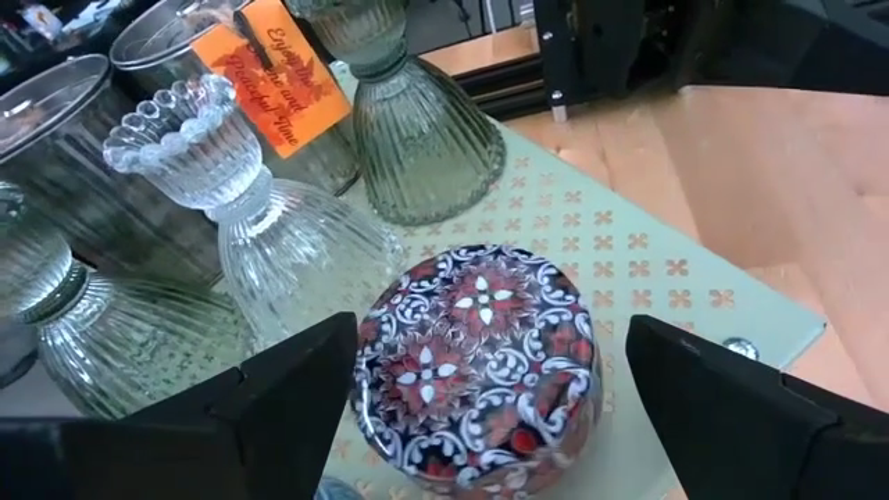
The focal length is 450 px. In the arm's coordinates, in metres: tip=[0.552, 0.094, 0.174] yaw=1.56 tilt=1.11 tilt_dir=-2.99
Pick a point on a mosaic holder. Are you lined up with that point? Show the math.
Mosaic holder: at (478, 364)
Spot straight below the gripper: (490, 333)
Error right in the image ≈ -0.001 m
Error up in the image ≈ -0.013 m
Image right, in the arm's axes = (cos(yaw), sin(yaw)) = (cos(1.56), sin(1.56)) = (0.011, 1.000)
Image up, in the arm's axes = (-sin(yaw), cos(yaw)) = (-1.000, 0.011)
Move = error right * image right + error up * image up = -0.001 * (0.011, 1.000) + (-0.013) * (-1.000, 0.011) = (0.013, -0.001) m
Target = tip + move = (0.552, 0.094) + (0.013, -0.001) = (0.565, 0.093) m
Length of the move = sqrt(0.013^2 + (-0.001)^2) = 0.013 m
Lined up (within 0.02 m)? 0.013 < 0.02, so yes
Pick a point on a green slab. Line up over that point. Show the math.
Green slab: at (632, 257)
Spot straight below the gripper: (490, 333)
Error right in the image ≈ 0.044 m
Error up in the image ≈ 0.040 m
Image right, in the arm's axes = (cos(yaw), sin(yaw)) = (cos(1.56), sin(1.56)) = (0.011, 1.000)
Image up, in the arm's axes = (-sin(yaw), cos(yaw)) = (-1.000, 0.011)
Move = error right * image right + error up * image up = 0.044 * (0.011, 1.000) + 0.040 * (-1.000, 0.011) = (-0.040, 0.044) m
Target = tip + move = (0.552, 0.094) + (-0.040, 0.044) = (0.512, 0.138) m
Length of the move = sqrt((-0.040)^2 + 0.044^2) = 0.059 m
Lined up to begin with (within 0.02 m)? 0.059 >= 0.02, so no
